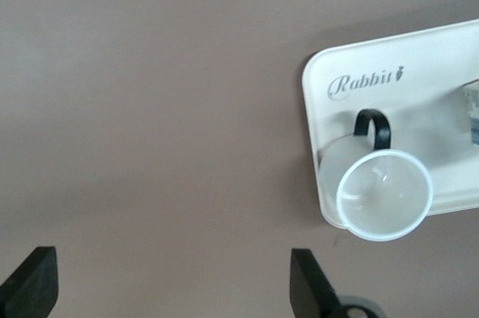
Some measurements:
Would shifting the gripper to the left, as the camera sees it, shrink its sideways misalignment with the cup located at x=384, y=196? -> no
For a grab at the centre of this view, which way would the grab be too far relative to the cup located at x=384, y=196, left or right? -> left
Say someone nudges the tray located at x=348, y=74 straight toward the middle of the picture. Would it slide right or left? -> left
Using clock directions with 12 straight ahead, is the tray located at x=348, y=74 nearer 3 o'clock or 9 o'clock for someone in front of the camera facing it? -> 9 o'clock
